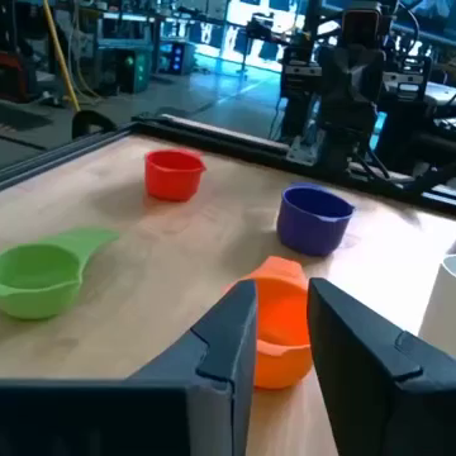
The correct sideways move for the gripper to avoid the orange cup @ 284,361 is to the left.
Distance to the camera of the dark blue cup @ 321,233, compared with the orange cup @ 284,361: farther.
To line up with the gripper, the dark blue cup @ 321,233 must be moved to the left in this image.
Along the image's vertical axis, the dark blue cup @ 321,233 is displaced from the orange cup @ 284,361 in this direction: up.
